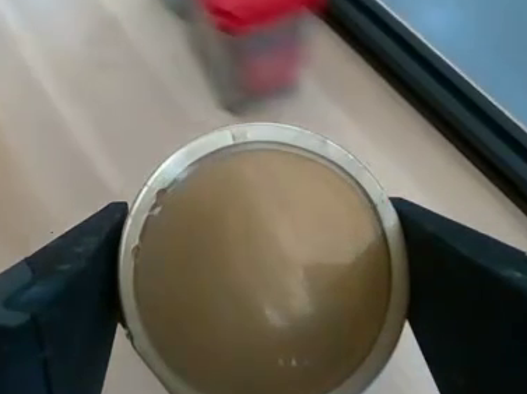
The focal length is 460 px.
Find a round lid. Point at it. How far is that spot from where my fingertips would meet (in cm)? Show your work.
Where the fingertips would meet: at (253, 227), depth ~ 10.9 cm
Round lid: at (263, 289), depth ~ 8.8 cm
Forward = object depth - fingertip depth = 8.8 - 10.9 = -2.1 cm
Right of the fingertips ~ 0.0 cm
Down from the fingertips ~ 0.9 cm
Total distance = sqrt(forward**2 + right**2 + down**2) = sqrt((-2.1)**2 + 0.0**2 + 0.9**2) = 2.3 cm
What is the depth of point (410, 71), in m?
0.241
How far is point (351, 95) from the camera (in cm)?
25.6
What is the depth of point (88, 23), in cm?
29.3
